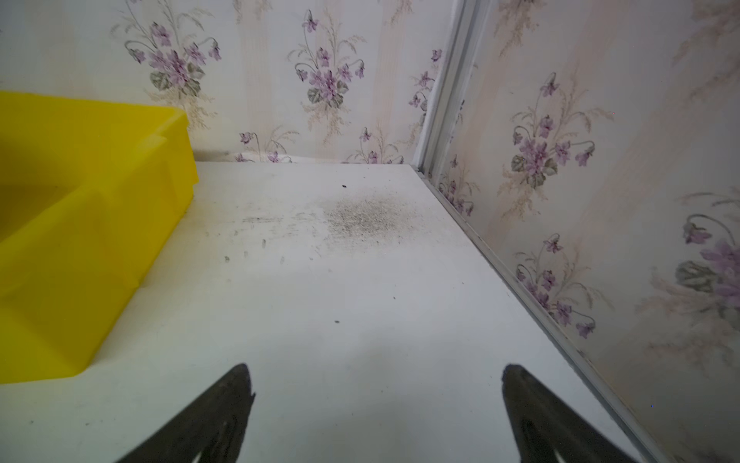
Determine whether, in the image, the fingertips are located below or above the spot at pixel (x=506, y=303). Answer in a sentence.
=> In the image, the fingertips are below the spot at pixel (x=506, y=303).
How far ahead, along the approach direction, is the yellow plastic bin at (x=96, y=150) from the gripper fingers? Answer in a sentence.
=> The approach depth from the fingertips to the yellow plastic bin at (x=96, y=150) is about 0.231 m.
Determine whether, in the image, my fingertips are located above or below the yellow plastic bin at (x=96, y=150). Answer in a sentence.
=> The fingertips appear below the yellow plastic bin at (x=96, y=150) in the image.
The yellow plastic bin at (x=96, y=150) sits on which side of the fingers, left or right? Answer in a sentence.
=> To reach the yellow plastic bin at (x=96, y=150), the hand has to go left.
